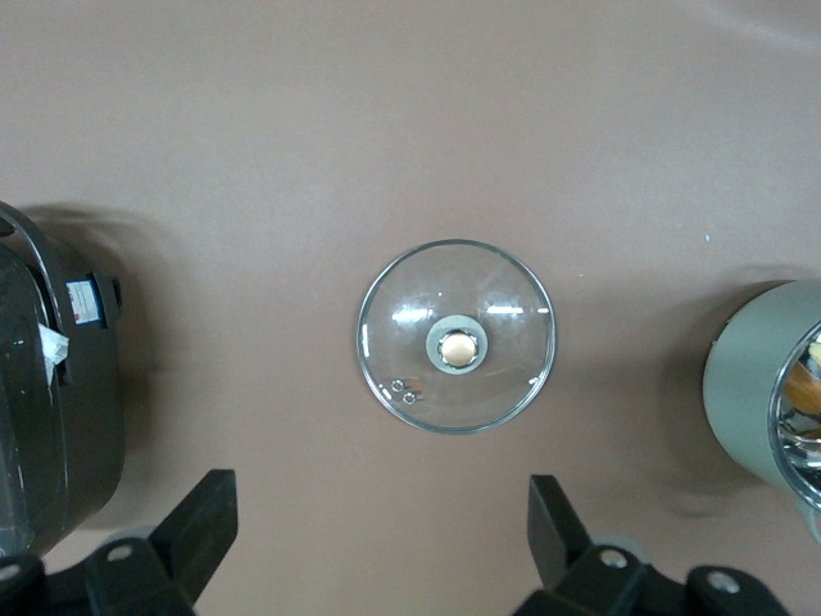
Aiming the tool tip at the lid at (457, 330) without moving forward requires 2 inches right and 0 inches up.
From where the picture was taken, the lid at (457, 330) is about 22 inches away.
